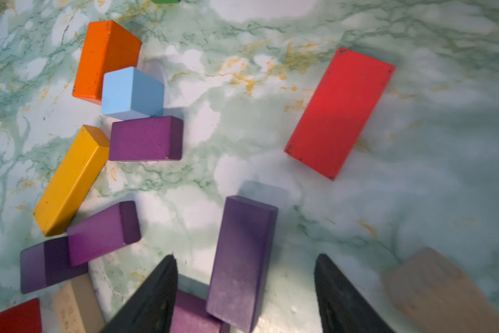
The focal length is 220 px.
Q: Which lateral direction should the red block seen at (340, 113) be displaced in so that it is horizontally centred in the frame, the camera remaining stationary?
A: left
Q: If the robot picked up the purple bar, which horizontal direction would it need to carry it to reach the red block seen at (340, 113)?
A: right
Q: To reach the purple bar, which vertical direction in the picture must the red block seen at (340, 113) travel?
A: down
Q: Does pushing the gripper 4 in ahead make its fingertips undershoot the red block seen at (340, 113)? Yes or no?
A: no
